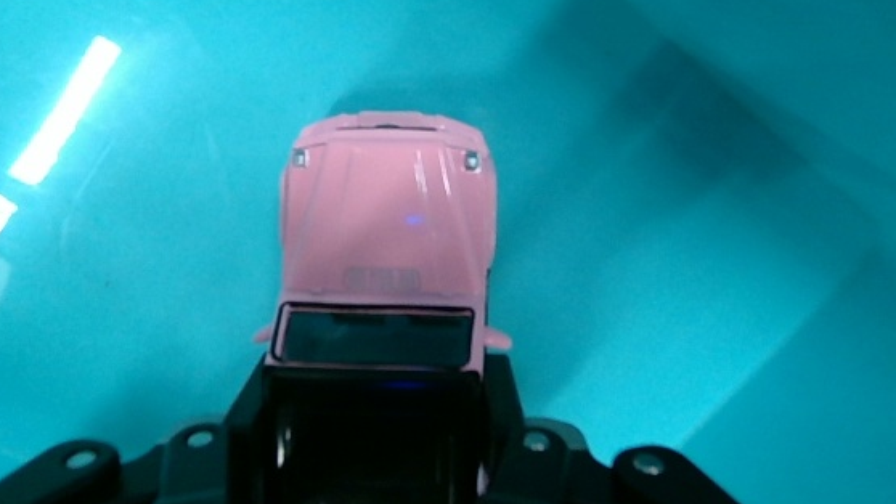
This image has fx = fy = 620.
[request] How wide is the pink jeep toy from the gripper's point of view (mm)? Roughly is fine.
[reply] 50
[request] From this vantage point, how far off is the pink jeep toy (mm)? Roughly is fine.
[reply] 146
